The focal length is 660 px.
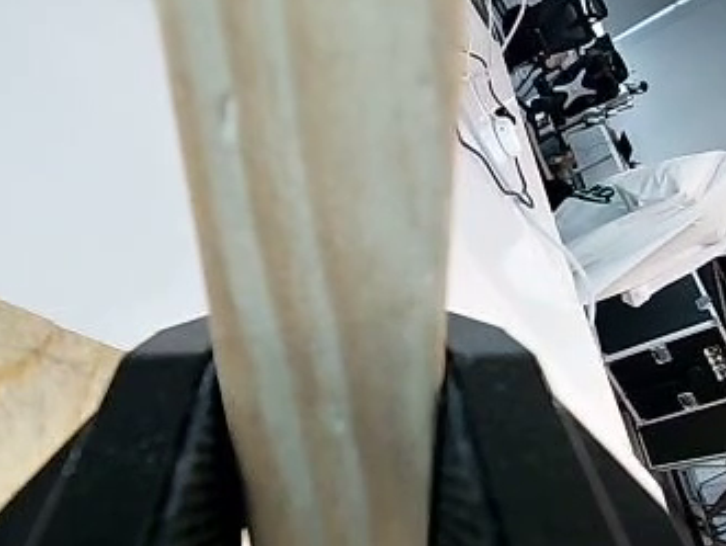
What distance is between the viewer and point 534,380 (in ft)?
0.236

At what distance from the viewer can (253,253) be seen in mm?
64

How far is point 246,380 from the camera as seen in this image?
0.068 m

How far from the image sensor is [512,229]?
2.516 ft

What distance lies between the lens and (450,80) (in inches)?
2.41

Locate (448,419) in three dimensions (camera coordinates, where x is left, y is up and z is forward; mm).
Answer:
(-9, -15, 69)

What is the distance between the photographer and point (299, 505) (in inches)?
2.95

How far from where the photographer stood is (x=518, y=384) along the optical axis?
0.234 feet

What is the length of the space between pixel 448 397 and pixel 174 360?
3.0cm

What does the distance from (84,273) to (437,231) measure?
0.511 ft

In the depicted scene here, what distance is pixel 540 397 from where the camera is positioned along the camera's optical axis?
0.228 feet

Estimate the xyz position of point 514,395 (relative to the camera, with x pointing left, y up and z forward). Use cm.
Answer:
(-1.6, -1.3, 7.0)

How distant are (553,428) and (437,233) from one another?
2.2 cm

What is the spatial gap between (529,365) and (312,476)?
2.7 cm

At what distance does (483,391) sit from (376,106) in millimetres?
31

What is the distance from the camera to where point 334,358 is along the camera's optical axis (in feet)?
0.223

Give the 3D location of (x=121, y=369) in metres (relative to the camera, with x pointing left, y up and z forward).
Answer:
(0.027, -0.011, 0.072)
